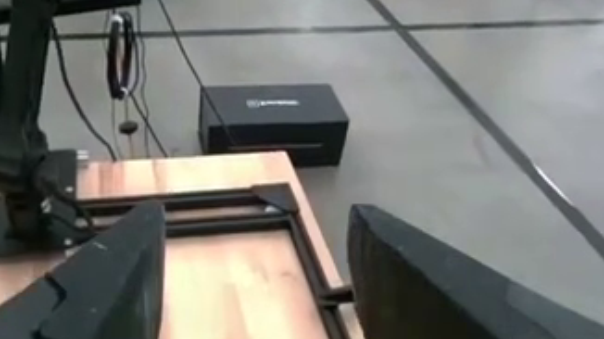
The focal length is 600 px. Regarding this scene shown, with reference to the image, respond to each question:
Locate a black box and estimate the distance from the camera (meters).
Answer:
(273, 123), 2.169 meters

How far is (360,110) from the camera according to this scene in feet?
8.939

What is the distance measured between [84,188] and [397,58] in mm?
2475

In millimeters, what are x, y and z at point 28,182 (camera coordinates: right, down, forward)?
(-342, 18, 712)

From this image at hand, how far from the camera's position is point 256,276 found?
0.815 metres

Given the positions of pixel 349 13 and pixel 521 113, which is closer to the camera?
pixel 521 113

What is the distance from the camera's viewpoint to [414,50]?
3246 mm

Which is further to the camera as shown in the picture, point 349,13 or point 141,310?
point 349,13

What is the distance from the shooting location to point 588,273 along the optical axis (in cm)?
217.3

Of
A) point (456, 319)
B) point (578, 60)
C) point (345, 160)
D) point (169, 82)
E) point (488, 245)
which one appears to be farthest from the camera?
point (578, 60)

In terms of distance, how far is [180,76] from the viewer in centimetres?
272.0

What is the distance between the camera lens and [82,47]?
273.4 centimetres

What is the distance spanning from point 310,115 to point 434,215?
0.566m

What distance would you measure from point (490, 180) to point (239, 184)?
1732 millimetres

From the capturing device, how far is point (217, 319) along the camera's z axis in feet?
2.463

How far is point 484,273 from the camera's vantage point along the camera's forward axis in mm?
82

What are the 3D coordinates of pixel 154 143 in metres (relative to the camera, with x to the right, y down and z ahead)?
(-0.549, -0.096, 2.183)

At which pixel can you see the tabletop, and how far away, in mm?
[228, 299], 779 mm

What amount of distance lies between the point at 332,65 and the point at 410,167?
78.8 centimetres
